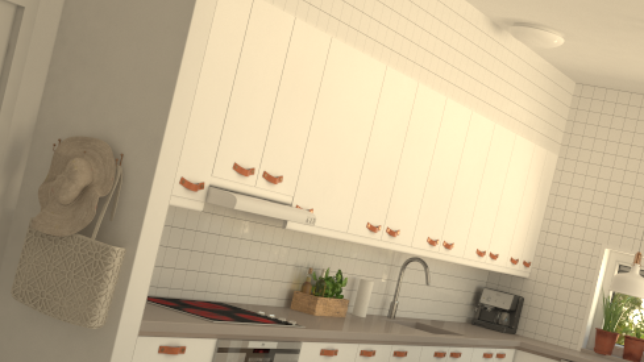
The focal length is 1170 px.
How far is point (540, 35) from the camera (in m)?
7.17
